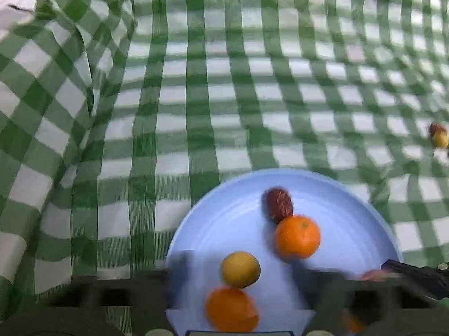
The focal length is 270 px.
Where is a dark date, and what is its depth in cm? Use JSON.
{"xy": [279, 199], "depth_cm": 23.6}
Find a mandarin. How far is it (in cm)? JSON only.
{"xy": [298, 236], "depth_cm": 20.9}
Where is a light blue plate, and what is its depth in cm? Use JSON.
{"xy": [213, 210], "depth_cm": 22.6}
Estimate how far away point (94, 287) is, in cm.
7.8
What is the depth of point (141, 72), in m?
0.345
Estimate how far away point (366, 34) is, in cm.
42.2
